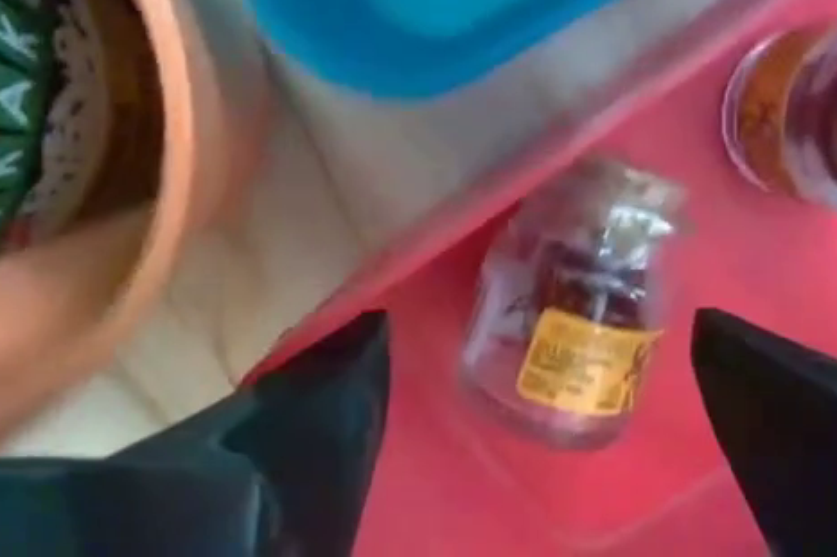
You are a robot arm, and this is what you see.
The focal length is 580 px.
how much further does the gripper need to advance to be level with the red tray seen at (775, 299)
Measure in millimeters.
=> 46 millimeters forward.
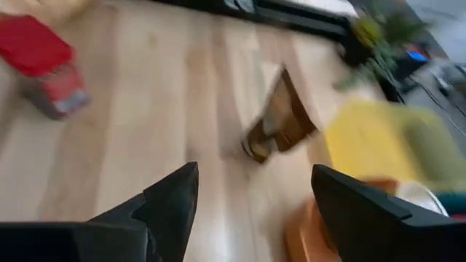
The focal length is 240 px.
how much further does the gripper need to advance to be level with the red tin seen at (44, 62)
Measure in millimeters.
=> 116 millimeters forward.
